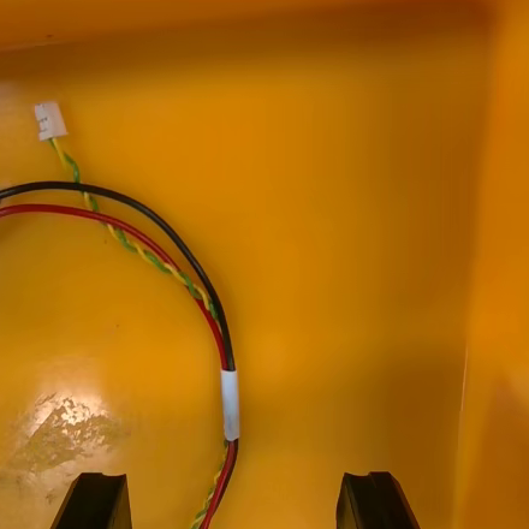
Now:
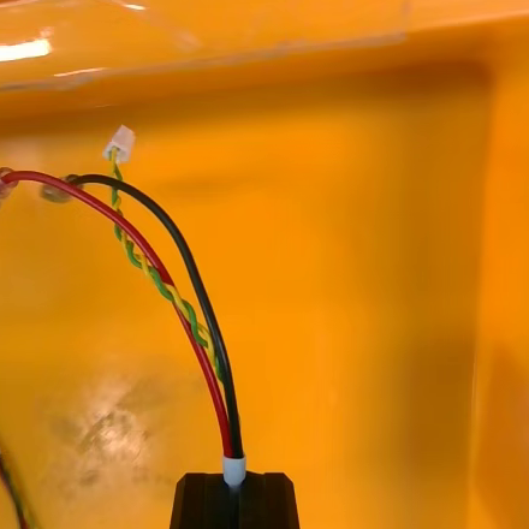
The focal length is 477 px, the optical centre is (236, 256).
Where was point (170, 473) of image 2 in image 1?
out of view
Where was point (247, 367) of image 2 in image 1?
[175, 409]
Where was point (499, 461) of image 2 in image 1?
[496, 518]
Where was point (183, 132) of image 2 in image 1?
[67, 96]
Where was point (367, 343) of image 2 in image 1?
[329, 374]
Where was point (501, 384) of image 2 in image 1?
[501, 425]
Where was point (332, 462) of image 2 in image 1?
[288, 517]
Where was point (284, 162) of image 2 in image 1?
[212, 138]
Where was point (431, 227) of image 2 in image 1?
[410, 224]
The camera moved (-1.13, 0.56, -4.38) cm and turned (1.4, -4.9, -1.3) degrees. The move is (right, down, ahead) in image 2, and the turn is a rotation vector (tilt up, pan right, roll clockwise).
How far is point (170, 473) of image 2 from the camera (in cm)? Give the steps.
Match in image 1: out of view, so can't triangulate
Depth by eye ≈ 20.6 cm
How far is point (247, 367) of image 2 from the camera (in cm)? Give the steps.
Match in image 1: (175, 409)
Lens distortion: small
Corrected for the turn = (175, 409) rotated by (-1.4, 4.9, 1.3) degrees = (212, 420)
Disparity in y = 420 - 367 = 53 px
Pixels from centre = 420 - 256 = 164 px
Depth = (focal length · move down - pixels from centre · move ahead) / disparity = (477 · 0.56 - 164 · (-4.38)) / 53 = (267.12 - (-718.32)) / 53 = 985.44 / 53 = 18.6 cm
